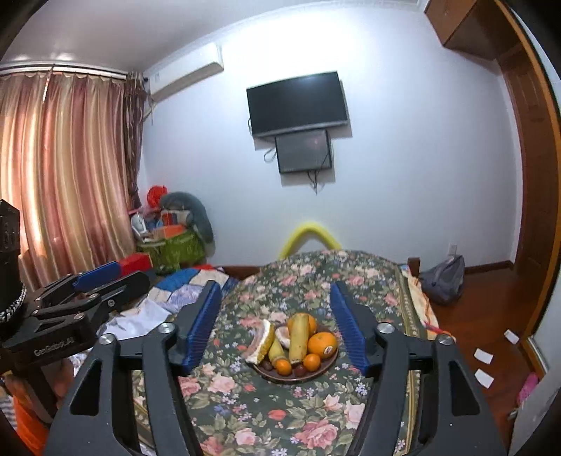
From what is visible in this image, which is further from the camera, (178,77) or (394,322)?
(178,77)

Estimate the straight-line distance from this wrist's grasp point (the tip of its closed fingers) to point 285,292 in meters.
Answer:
0.597

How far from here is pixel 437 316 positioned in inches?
42.32

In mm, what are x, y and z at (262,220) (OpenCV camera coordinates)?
(-94, -103, 1787)

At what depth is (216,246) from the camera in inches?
78.40

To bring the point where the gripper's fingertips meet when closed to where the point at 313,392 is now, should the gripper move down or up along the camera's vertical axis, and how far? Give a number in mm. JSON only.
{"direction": "down", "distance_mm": 253}

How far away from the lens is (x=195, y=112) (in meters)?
1.707

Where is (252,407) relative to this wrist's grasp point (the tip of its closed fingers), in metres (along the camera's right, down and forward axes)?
(-0.038, 0.267, 0.155)

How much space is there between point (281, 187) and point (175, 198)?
3.096ft

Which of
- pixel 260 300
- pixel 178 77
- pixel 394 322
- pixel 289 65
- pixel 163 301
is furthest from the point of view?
pixel 178 77

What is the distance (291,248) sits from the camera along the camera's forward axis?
175.4 centimetres

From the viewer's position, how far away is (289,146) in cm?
149.1

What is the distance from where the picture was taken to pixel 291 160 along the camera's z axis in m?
1.517

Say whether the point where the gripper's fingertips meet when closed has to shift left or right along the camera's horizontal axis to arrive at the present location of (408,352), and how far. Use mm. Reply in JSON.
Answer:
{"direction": "right", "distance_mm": 48}

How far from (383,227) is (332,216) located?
16.34 inches

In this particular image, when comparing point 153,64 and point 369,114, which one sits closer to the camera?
point 369,114

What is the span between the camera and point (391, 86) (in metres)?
1.184

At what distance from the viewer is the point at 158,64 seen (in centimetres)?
160.9

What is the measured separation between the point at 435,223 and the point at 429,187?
0.978ft

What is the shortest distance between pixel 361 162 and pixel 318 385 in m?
1.479

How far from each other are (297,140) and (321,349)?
140.7 centimetres

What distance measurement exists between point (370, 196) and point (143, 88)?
2.579 m

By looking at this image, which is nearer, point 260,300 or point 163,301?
point 260,300

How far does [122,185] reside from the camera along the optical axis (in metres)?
1.708

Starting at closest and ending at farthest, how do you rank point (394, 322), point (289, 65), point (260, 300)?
1. point (394, 322)
2. point (260, 300)
3. point (289, 65)

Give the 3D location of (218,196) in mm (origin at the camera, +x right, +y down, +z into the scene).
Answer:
(-481, -313, 1847)

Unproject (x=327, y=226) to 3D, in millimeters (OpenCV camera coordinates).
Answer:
(414, -46, 1649)
